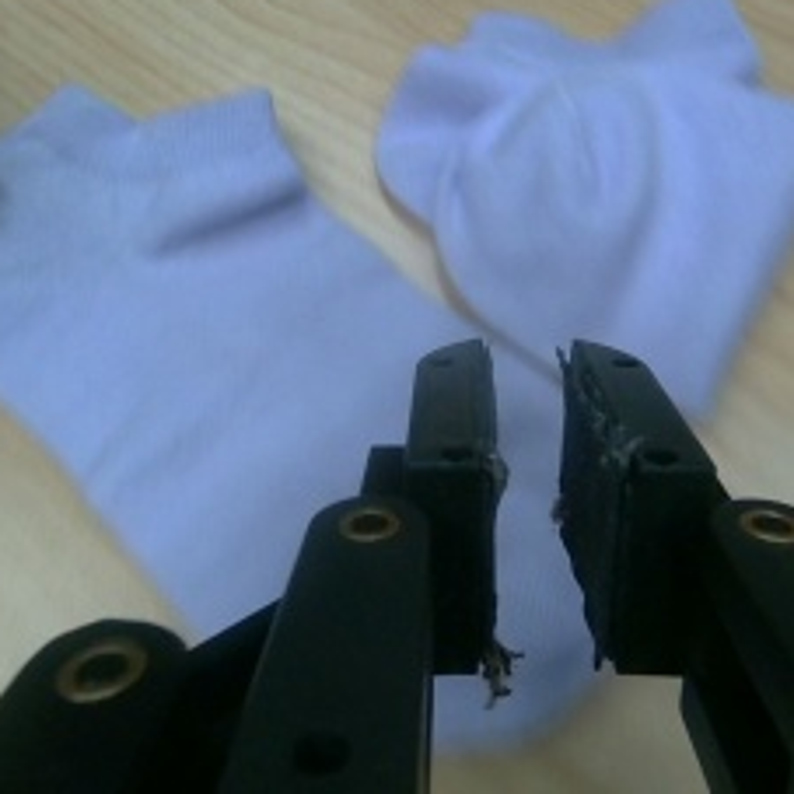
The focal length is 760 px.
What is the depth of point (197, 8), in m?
0.209
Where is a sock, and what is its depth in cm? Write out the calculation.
Pixel: (603, 166)
Edge pixels: (412, 65), (786, 247)
Size in the image = sqrt((786 - 412)^2 + (247 - 65)^2) = 416 px
Actual size: about 9.8 cm
Depth = focal length * actual size / size in the image = 760 * 9.8 / 416 = 17.9 cm
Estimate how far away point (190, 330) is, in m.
0.167
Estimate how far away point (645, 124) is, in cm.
17.2
